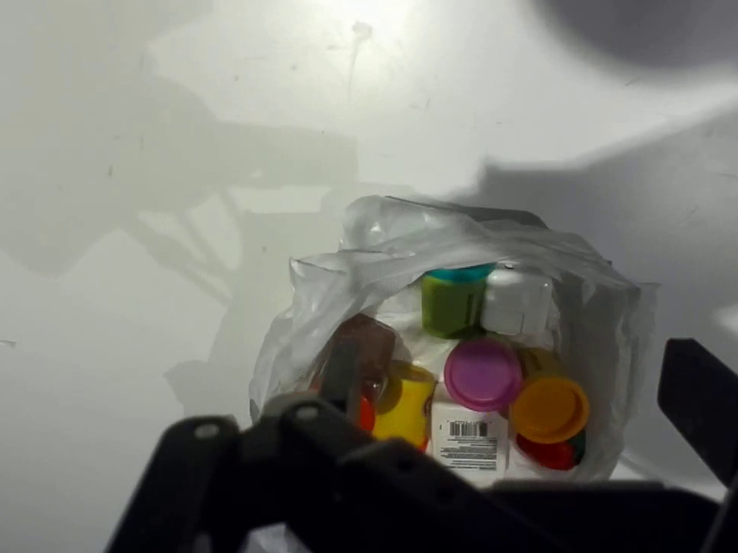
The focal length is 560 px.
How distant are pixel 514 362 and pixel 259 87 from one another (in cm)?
24.7

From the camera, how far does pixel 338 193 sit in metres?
0.396

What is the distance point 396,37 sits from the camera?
359mm

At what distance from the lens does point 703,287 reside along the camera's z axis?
38.0 centimetres

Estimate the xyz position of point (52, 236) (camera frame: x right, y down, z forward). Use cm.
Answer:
(-23.5, -3.0, 43.8)

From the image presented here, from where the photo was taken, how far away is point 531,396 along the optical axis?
1.187ft

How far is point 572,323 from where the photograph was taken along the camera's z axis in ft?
1.280

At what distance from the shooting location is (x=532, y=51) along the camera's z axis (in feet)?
1.147

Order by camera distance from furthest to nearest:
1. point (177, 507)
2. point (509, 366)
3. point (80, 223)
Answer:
point (80, 223) > point (509, 366) > point (177, 507)

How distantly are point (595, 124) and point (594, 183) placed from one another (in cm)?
3.8

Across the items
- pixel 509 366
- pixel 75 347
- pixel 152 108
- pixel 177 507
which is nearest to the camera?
pixel 177 507

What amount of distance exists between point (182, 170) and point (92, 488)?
0.994ft

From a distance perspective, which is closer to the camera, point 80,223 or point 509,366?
point 509,366

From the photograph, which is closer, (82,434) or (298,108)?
(298,108)

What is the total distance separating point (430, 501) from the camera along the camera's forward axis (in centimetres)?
8.3

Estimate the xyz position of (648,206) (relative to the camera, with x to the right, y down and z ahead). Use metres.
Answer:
(0.188, -0.047, 0.368)

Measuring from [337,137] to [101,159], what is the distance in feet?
0.559

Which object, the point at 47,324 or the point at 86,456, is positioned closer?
the point at 47,324

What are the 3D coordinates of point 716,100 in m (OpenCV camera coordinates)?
(0.219, -0.111, 0.342)

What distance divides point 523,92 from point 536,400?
0.657ft

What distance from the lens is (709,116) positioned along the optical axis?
346 mm

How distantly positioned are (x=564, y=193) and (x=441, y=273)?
0.103 metres

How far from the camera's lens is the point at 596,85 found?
35.0 cm
